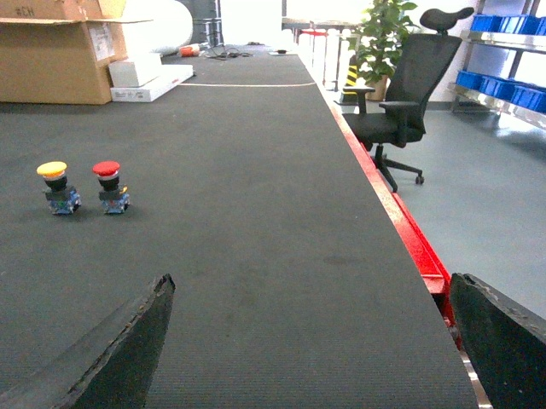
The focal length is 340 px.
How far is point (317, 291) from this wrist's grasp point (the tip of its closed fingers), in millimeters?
319

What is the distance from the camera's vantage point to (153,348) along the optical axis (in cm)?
8.9

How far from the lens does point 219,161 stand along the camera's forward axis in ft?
2.472

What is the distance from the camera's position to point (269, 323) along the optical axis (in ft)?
1.211

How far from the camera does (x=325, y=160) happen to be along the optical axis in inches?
30.28

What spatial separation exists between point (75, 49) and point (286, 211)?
940 millimetres

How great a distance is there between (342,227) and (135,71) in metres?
0.976

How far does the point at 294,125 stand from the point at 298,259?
1.998 ft

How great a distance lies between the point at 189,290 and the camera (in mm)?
407

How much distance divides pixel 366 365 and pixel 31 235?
0.487 m

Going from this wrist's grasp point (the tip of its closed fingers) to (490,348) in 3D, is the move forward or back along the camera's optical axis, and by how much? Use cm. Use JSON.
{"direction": "back", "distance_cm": 1.9}

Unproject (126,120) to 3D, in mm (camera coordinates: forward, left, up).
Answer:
(998, 441, 265)

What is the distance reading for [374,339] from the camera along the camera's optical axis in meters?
0.354

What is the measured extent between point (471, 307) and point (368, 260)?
379 millimetres

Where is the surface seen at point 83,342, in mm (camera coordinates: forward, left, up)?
(72, 41, -28)

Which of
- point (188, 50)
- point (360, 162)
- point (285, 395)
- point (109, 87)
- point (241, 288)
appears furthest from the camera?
point (188, 50)

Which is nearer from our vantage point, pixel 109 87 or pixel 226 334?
pixel 226 334

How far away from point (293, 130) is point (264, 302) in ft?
2.093

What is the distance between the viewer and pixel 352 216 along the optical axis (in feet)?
1.847

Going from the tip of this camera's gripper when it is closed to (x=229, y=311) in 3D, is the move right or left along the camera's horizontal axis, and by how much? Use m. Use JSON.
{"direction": "left", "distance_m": 0.063}

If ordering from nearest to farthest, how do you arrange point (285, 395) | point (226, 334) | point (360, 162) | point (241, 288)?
point (285, 395)
point (226, 334)
point (241, 288)
point (360, 162)

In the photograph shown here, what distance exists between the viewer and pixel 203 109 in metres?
1.112

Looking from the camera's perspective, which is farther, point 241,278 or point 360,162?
point 360,162

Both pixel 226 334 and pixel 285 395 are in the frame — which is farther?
pixel 226 334

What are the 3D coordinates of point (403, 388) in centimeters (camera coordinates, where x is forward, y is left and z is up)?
(31.3, -11.6, -16.3)

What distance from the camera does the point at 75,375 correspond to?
2.49 inches

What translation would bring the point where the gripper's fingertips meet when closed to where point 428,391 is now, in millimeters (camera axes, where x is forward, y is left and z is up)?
(211, -129, -143)
